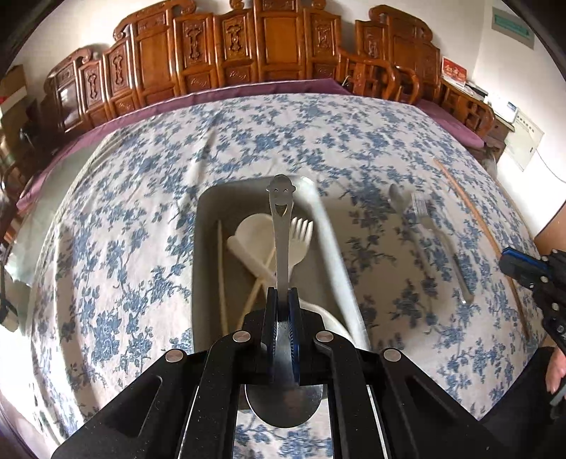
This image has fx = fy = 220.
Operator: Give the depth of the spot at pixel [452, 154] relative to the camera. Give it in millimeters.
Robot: 395 millimeters
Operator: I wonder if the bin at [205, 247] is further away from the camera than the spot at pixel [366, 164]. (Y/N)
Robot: N
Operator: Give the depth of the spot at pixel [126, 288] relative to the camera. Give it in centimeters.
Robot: 20.6 centimeters
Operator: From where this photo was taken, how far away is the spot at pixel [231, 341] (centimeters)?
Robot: 7.6 centimeters
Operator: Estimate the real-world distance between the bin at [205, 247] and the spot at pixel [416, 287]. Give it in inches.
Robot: 9.2 inches
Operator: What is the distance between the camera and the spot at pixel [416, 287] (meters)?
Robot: 0.211 meters
